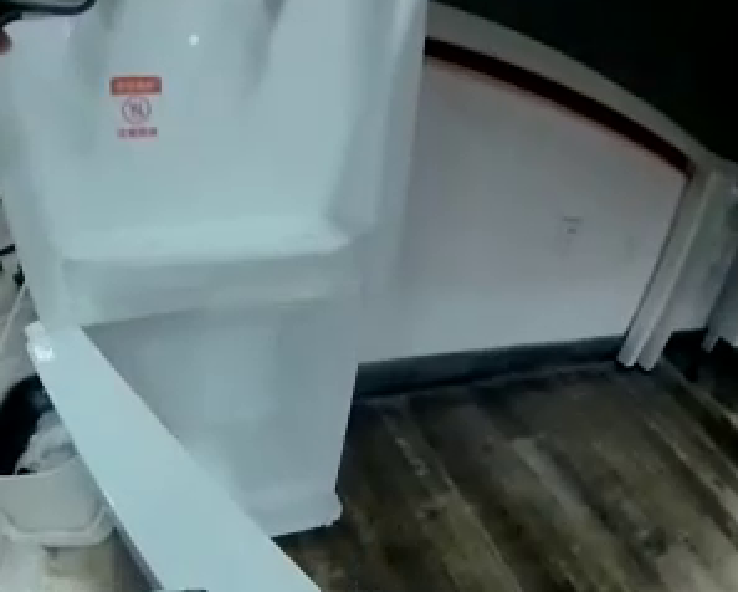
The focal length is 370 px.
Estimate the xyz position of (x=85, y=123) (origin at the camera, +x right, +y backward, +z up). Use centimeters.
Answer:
(-18.2, -21.2, 13.1)

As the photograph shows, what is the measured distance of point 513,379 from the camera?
986 mm

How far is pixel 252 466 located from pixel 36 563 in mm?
389

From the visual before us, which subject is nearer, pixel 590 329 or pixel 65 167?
pixel 65 167

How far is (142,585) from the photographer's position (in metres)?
0.350

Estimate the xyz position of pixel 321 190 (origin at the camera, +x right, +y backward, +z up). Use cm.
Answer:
(-3.7, -31.7, 8.8)

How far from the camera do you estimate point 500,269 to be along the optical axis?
82.2 centimetres

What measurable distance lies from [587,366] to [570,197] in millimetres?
565

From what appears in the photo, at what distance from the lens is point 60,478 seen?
318mm

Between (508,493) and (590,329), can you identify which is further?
(590,329)

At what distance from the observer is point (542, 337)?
0.985m

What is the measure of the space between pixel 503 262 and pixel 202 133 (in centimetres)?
68.6

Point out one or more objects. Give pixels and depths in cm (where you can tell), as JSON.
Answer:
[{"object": "small bin", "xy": [23, 456], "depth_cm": 36.5}, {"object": "door", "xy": [152, 481]}]

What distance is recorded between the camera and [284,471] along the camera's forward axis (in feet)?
1.547

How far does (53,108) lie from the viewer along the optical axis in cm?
19.6

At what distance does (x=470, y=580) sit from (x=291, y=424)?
14.48 inches

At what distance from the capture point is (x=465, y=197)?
2.337 ft

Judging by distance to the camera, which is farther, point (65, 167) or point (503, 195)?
point (503, 195)
